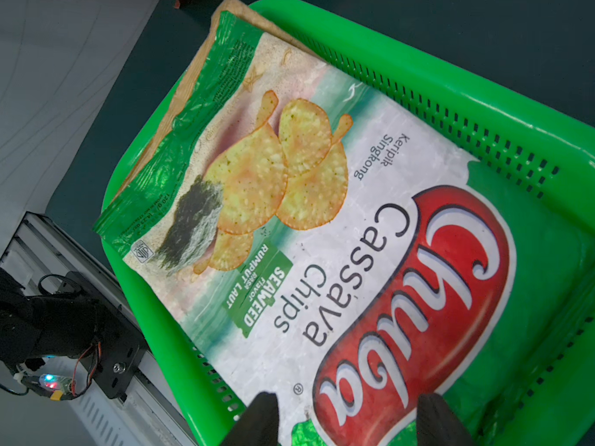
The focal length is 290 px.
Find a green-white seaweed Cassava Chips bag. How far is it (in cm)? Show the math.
Location: (365, 276)
Edges: (243, 400), (427, 124)
Apparent span = sqrt((427 - 243)^2 + (400 - 124)^2) = 332 px
True span ≈ 18.5 cm
Distance = focal length * true span / apparent span = 290 * 18.5 / 332 = 16.2 cm
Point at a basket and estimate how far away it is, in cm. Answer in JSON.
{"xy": [553, 157], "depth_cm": 16.5}
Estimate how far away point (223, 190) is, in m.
0.206
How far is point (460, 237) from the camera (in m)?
0.151
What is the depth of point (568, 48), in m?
0.264
